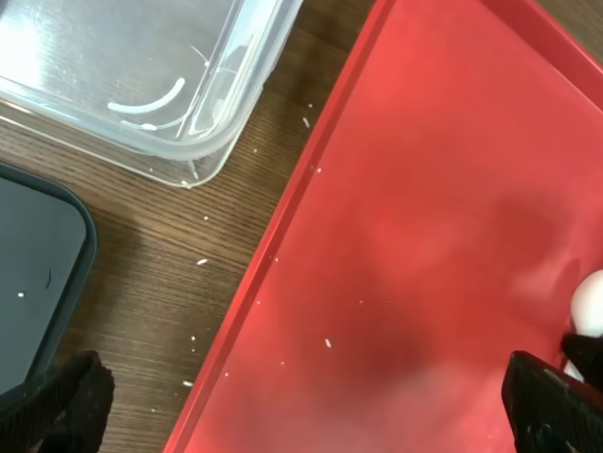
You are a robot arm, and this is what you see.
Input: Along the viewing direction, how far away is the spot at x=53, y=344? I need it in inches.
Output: Close to 8.0in.
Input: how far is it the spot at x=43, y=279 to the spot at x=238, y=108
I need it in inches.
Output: About 5.1in apart.
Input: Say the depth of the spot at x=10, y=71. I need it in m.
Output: About 0.188m from the camera.
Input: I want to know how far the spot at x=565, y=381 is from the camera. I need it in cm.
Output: Approximately 7.5cm.
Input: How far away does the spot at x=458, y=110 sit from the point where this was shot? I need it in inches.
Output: That's 10.6in.
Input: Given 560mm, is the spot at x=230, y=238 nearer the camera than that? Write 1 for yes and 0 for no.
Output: 1
